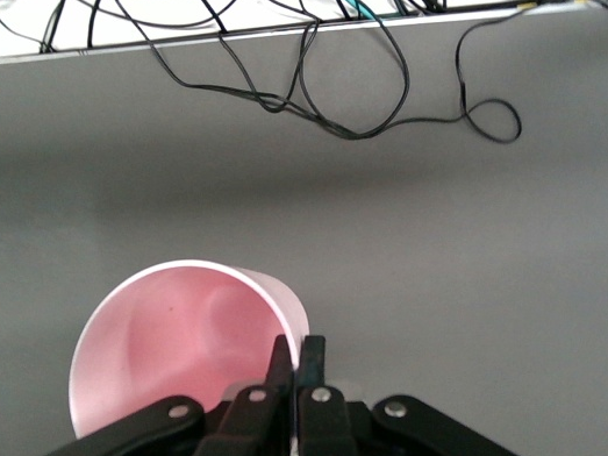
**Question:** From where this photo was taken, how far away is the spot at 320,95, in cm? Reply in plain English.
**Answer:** The depth of the spot at 320,95 is 53.2 cm.

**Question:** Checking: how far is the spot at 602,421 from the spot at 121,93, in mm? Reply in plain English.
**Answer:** The distance of the spot at 602,421 from the spot at 121,93 is about 707 mm.

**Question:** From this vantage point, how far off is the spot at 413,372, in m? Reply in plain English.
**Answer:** Relative to the camera, the spot at 413,372 sits at a depth of 0.543 m.

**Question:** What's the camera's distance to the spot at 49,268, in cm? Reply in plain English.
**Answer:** Along the camera's viewing axis, the spot at 49,268 is 52.8 cm out.

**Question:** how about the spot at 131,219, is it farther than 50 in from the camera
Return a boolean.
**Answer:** false

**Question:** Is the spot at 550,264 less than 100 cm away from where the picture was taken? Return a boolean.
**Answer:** true

